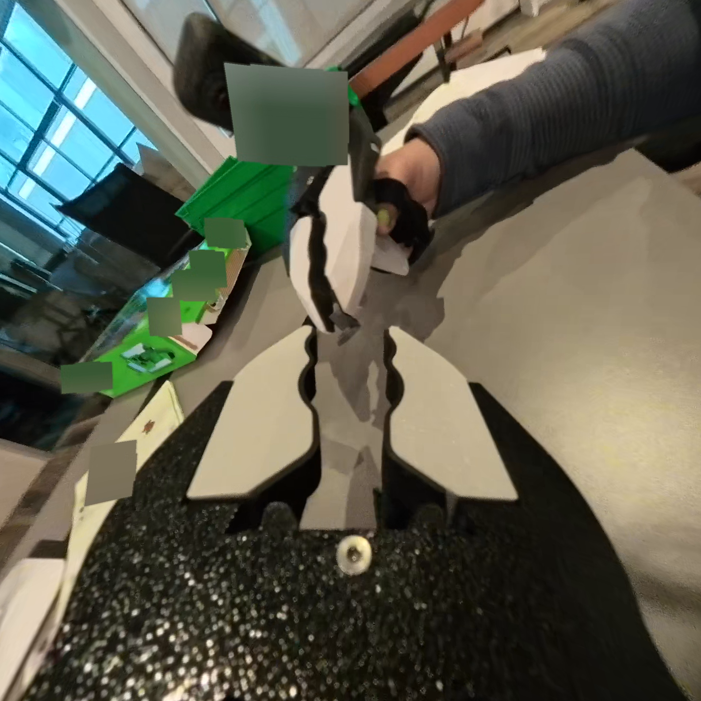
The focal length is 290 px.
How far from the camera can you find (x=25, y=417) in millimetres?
2905

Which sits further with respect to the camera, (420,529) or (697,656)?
(697,656)

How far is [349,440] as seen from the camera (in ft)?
0.66

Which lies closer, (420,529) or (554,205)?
(420,529)

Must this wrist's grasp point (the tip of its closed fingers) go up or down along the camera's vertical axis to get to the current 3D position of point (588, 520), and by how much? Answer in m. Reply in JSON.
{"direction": "down", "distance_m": 0.043}

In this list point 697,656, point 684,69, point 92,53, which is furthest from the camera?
point 92,53

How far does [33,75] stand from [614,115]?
5.57 metres

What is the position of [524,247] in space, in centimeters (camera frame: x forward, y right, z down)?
(21.2, 12.5, -7.4)

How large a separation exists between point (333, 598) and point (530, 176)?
0.32 m

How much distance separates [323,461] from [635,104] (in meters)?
0.32

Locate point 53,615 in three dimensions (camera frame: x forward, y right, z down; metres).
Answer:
(0.274, -0.277, 0.247)

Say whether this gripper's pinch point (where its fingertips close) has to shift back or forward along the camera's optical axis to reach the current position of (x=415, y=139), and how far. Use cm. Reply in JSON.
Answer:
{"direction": "forward", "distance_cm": 7.6}

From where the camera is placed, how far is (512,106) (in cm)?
20.4

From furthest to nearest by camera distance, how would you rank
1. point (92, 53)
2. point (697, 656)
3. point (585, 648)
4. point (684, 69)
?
point (92, 53), point (684, 69), point (697, 656), point (585, 648)

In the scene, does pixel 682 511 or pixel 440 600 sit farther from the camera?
pixel 682 511

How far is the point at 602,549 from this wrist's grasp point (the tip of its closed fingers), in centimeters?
11.1

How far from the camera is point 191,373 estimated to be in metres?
0.41

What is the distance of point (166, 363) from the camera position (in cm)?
43.2

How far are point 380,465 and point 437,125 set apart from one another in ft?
0.78

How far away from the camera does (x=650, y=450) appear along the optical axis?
0.386 ft

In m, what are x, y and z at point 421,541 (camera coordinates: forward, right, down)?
(0.052, 0.012, 0.034)

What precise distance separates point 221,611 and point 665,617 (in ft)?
0.45

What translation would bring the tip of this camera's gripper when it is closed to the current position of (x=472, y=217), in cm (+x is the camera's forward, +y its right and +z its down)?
(11.9, 10.9, -11.0)

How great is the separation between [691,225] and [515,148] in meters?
0.12

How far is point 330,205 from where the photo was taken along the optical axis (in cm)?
16.7

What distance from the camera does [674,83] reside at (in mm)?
188

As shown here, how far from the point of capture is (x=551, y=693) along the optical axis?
0.04 metres
